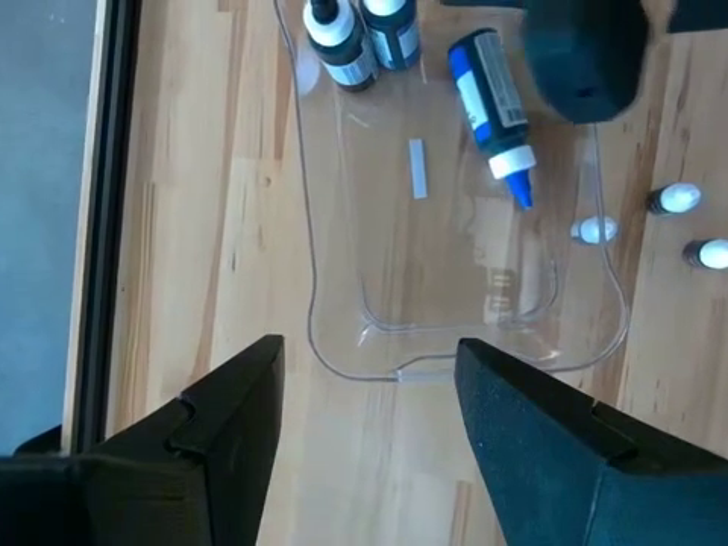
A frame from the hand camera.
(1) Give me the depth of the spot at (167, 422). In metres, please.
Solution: 0.064m
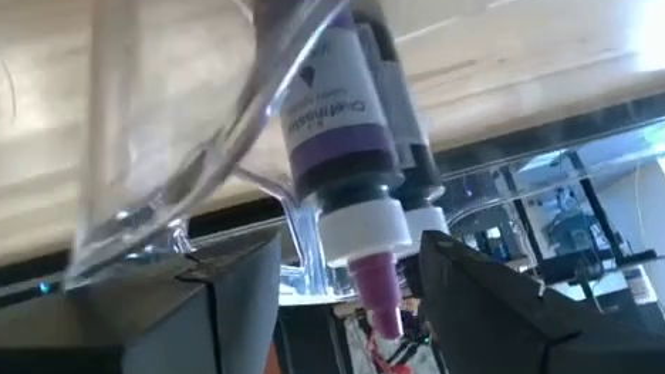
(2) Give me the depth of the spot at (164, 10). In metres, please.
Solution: 0.161m
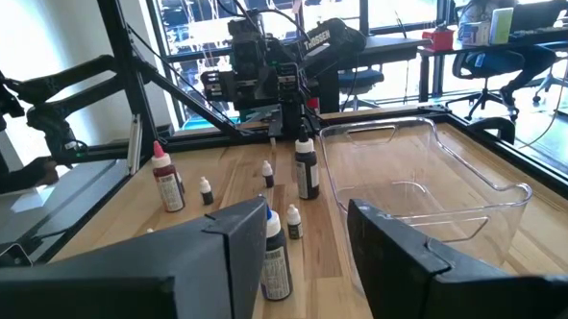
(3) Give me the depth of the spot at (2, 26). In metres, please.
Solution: 2.292m
